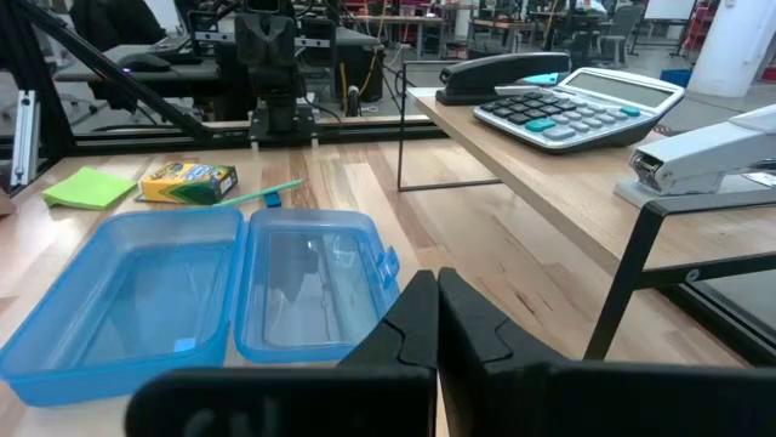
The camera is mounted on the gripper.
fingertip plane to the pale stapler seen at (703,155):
12.5 cm
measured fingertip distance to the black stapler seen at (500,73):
39.8 cm
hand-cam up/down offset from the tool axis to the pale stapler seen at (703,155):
up 1.2 cm
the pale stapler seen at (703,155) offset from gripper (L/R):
right 16.7 cm
